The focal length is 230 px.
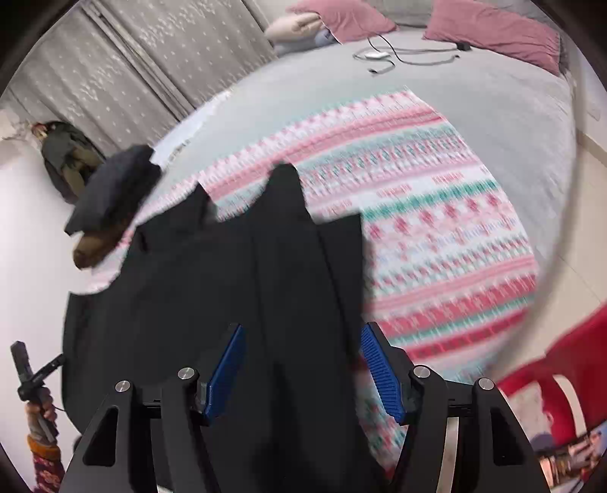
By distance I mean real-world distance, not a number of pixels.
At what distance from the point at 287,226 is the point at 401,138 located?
0.685 ft

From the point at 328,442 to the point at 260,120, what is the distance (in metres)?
0.62

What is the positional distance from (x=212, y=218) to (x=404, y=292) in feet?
0.97

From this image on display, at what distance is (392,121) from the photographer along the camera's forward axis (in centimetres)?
30.3

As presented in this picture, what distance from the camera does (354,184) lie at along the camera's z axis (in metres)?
0.27

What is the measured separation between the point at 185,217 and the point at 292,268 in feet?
0.79

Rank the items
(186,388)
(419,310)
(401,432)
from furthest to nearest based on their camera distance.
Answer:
(419,310) → (401,432) → (186,388)

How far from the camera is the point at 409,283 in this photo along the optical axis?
0.19 meters

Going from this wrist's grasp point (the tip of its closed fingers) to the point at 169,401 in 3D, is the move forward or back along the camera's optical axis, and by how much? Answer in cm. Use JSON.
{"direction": "back", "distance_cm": 7.1}

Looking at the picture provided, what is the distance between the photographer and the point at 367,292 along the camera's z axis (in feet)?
0.65

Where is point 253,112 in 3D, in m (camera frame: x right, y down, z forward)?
(-0.148, -0.437, 0.566)

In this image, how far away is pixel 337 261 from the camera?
0.676ft

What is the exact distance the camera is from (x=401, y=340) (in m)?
0.17

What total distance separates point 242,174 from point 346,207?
0.725 feet

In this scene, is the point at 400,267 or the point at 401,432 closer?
the point at 401,432

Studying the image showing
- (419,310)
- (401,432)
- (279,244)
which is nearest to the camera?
(401,432)

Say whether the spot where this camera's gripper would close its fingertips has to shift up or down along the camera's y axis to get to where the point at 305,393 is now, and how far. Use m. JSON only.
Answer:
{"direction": "down", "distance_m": 0.056}

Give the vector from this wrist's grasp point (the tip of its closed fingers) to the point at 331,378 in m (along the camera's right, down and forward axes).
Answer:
(0.018, 0.044, 0.019)

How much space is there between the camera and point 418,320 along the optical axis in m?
0.17

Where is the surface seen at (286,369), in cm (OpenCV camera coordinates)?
(-1.3, 7.9, 16.3)

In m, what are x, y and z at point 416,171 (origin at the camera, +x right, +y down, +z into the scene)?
(0.132, -0.108, 0.239)

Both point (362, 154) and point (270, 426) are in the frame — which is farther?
point (362, 154)

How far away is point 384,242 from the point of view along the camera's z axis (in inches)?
8.42

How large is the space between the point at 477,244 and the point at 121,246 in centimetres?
76.0

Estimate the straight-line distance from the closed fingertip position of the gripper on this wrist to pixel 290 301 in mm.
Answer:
65

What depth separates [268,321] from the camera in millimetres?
192
